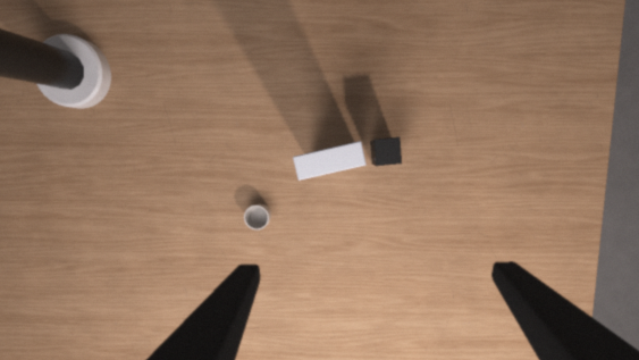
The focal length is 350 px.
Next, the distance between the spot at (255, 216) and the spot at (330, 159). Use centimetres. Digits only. 20.8
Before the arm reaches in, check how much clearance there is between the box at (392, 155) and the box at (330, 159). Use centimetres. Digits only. 1.6
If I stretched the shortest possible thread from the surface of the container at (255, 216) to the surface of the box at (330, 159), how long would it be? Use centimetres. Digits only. 8.0
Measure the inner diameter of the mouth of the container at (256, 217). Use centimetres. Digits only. 2.9
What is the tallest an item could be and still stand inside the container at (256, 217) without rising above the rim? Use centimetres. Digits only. 2.1
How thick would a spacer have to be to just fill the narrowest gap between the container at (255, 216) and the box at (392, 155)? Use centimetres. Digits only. 15.2
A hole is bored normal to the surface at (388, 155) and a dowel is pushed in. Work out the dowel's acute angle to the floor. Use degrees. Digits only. 90
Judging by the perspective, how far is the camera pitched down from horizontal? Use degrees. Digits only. 84
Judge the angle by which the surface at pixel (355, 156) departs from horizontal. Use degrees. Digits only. 0
